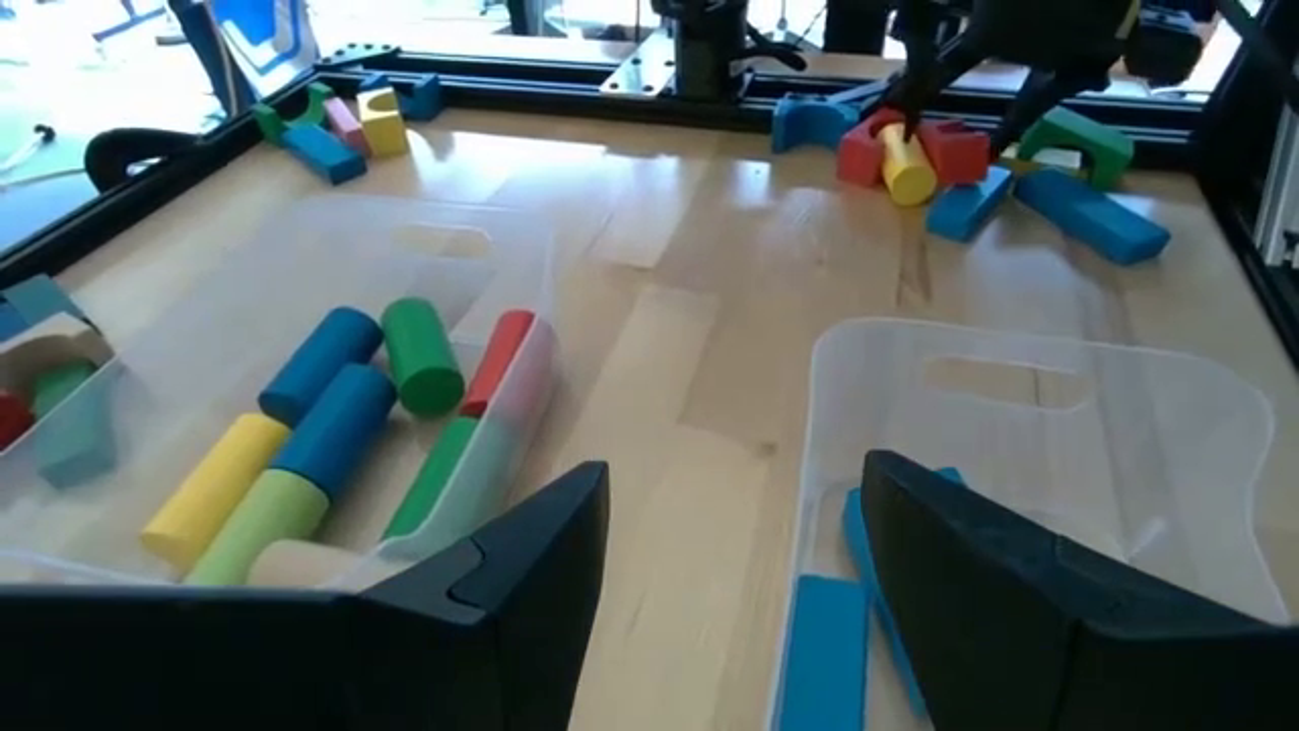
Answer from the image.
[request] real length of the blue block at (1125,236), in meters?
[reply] 0.090 m
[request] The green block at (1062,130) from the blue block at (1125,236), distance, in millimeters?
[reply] 95 mm
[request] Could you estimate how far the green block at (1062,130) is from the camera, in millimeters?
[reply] 424 mm
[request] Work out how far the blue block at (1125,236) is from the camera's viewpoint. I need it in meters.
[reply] 0.372 m
